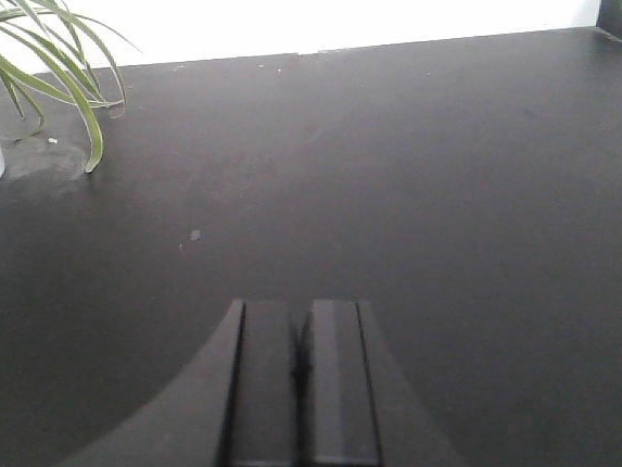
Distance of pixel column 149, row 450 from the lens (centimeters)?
It's 7.2 centimeters away.
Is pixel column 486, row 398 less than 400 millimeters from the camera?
yes
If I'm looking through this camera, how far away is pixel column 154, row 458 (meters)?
Around 0.070 meters.
